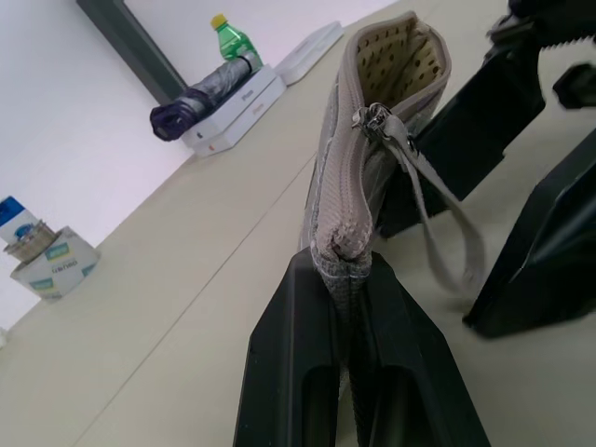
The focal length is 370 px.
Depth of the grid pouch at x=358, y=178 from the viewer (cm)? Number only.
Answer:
7.8
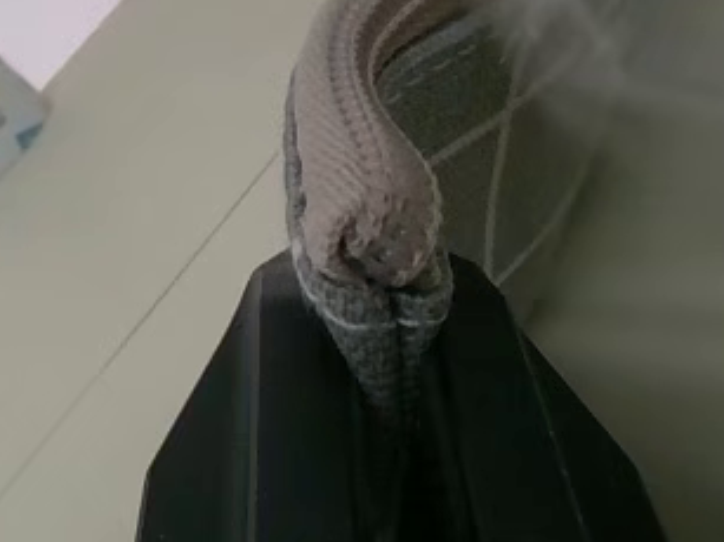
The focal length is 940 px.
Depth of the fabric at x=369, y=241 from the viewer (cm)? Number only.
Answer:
6.9
